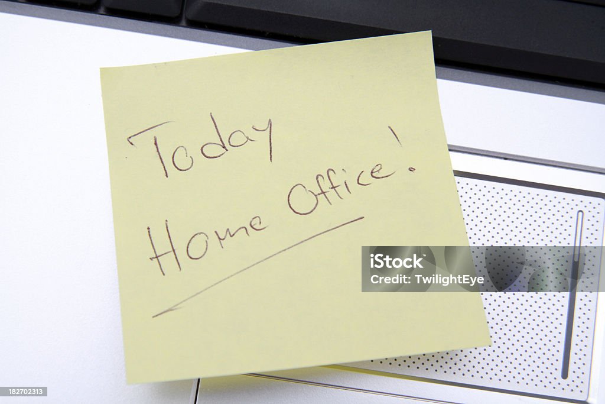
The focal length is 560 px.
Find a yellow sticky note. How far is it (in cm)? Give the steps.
Position in the image: (279, 207)
Endpoints: (119, 262), (446, 150)
Size in the image = √((446 - 119)² + (262 - 150)²) = 346 px
True size ≈ 7.7 cm
Depth = focal length · true size / size in the image = 560 · 7.7 / 346 = 12.5 cm
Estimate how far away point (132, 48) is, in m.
0.137
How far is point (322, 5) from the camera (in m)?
0.135
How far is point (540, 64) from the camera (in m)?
0.139
